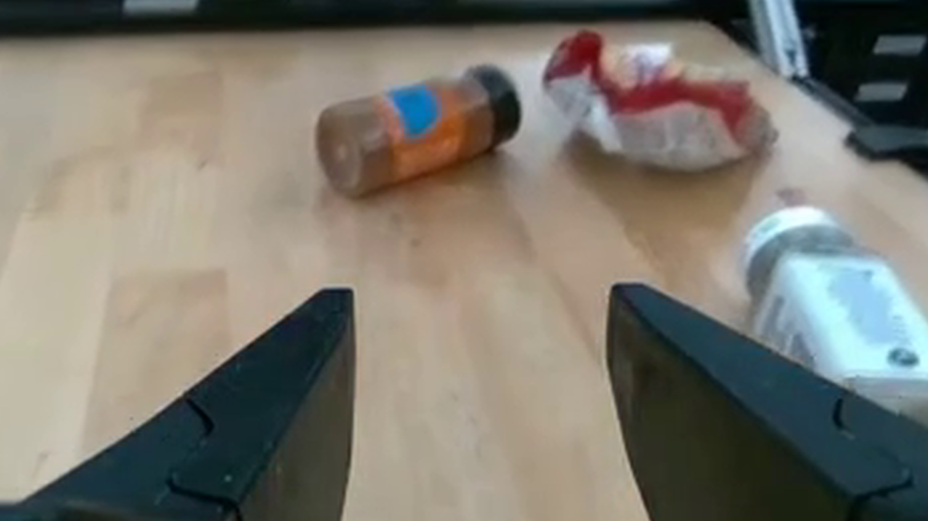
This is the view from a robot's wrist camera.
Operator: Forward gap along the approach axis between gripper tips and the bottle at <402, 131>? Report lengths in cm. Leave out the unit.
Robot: 29.7
